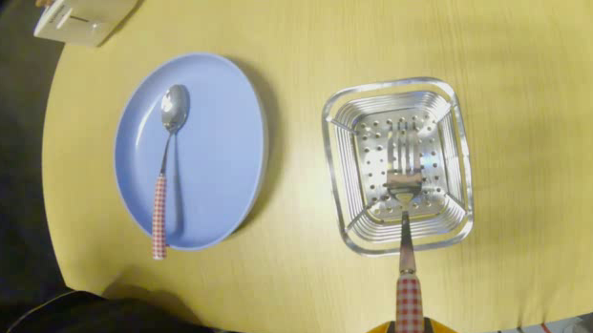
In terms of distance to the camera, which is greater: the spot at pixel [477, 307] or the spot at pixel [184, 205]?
Between the spot at pixel [477, 307] and the spot at pixel [184, 205], the one lying at greater depth is the spot at pixel [184, 205].
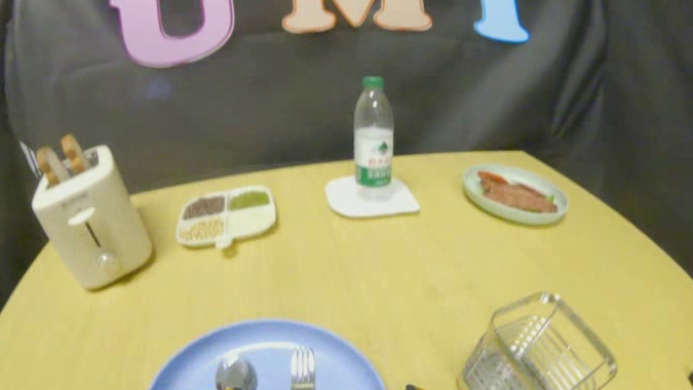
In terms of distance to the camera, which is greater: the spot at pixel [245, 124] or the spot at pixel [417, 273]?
Between the spot at pixel [245, 124] and the spot at pixel [417, 273], the one lying at greater depth is the spot at pixel [245, 124].
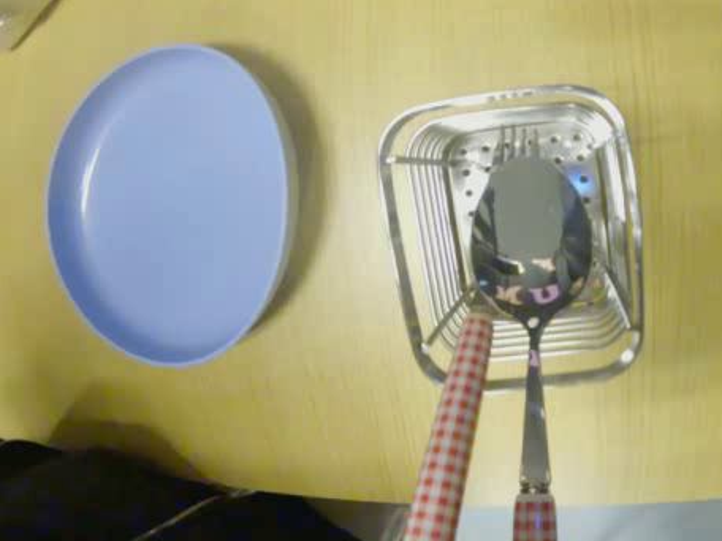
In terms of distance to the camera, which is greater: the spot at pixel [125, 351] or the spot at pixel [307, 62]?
Between the spot at pixel [125, 351] and the spot at pixel [307, 62], the one lying at greater depth is the spot at pixel [125, 351].
